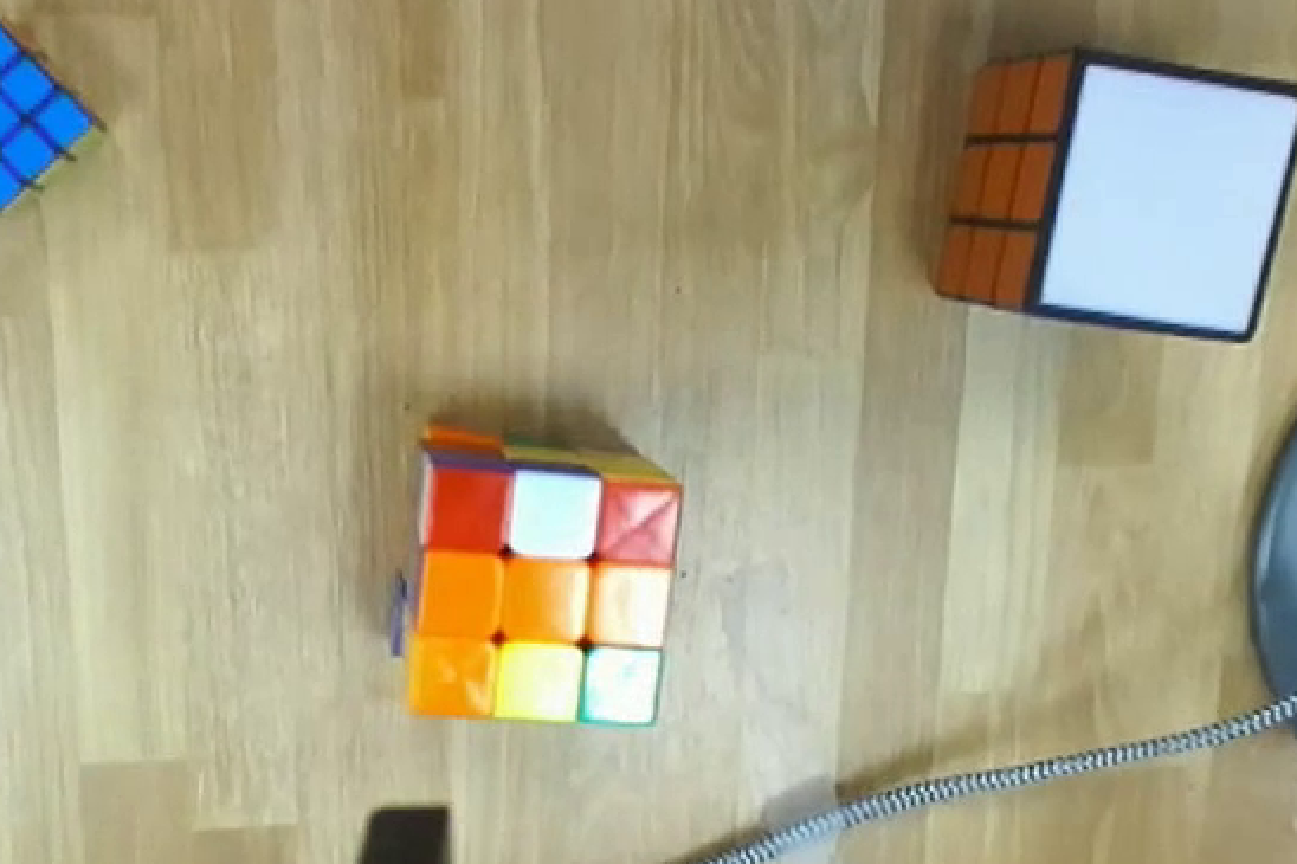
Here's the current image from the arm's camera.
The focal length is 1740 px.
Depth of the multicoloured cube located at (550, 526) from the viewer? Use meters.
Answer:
0.37 meters.
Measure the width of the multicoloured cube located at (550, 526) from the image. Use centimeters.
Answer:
6 centimeters.
